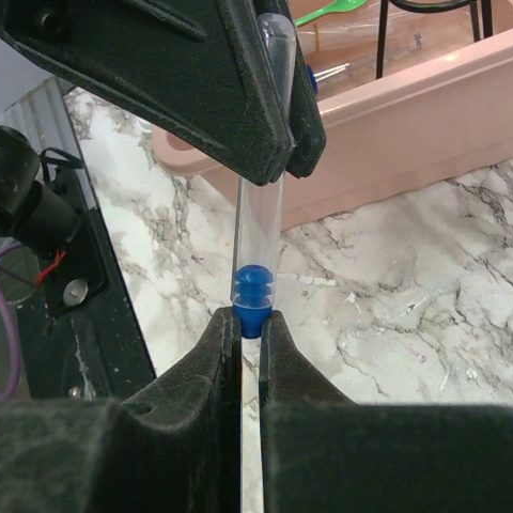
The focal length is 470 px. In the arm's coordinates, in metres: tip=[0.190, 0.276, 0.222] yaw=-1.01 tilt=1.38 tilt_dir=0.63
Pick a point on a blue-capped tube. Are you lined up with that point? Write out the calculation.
Blue-capped tube: pixel (257, 243)
Spot straight below the gripper: (254, 318)
Offset right in the picture ≈ 0.012 m
Offset up in the picture ≈ 0.011 m
Picture right, in the arm's axes = (cos(yaw), sin(yaw)) = (cos(-1.01), sin(-1.01)) = (0.532, -0.847)
Picture up, in the arm's axes = (-sin(yaw), cos(yaw)) = (0.847, 0.532)
Move = offset right × picture right + offset up × picture up = 0.012 × (0.532, -0.847) + 0.011 × (0.847, 0.532) = (0.016, -0.004) m
New position = tip + move = (0.190, 0.276) + (0.016, -0.004) = (0.206, 0.272) m
Length of the move = √(0.016² + (-0.004)²) = 0.016 m
Lined up (within 0.02 m)? 0.016 < 0.02, so yes
